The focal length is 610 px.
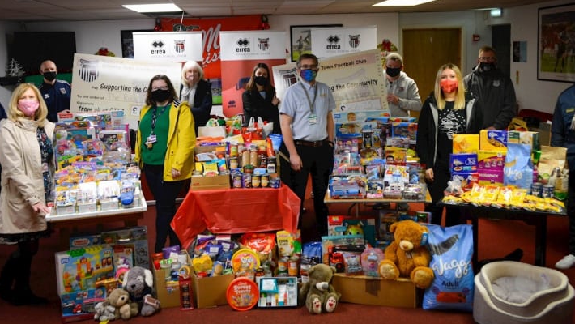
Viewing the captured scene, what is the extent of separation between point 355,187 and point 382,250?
0.47 meters

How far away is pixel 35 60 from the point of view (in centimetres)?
917

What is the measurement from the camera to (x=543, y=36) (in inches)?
337

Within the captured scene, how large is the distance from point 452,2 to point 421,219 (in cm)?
472

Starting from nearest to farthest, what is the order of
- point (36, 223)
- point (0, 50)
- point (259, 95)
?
point (36, 223), point (259, 95), point (0, 50)

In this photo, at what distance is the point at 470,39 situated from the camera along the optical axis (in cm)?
1049

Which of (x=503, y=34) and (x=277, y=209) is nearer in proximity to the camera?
(x=277, y=209)

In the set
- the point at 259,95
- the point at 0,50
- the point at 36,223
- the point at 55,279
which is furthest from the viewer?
the point at 0,50

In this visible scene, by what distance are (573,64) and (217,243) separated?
552cm

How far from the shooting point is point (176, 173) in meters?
4.57

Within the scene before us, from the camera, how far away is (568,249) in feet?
16.6

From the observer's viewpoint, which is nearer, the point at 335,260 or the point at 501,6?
the point at 335,260

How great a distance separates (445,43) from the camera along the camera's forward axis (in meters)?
10.5

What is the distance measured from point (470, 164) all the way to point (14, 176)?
2.94 m

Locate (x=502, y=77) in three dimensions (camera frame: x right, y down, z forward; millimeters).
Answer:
(1948, -767, 5535)

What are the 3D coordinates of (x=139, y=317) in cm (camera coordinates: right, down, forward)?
(-96, 101, 399)

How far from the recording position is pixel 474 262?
4307 mm

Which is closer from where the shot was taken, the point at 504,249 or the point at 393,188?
the point at 393,188

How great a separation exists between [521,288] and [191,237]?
2292mm

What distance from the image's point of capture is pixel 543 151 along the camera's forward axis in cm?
400

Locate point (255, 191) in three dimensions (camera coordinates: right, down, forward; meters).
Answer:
(-0.24, 0.22, 4.53)

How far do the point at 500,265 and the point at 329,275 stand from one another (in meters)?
1.10

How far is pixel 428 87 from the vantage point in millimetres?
10744
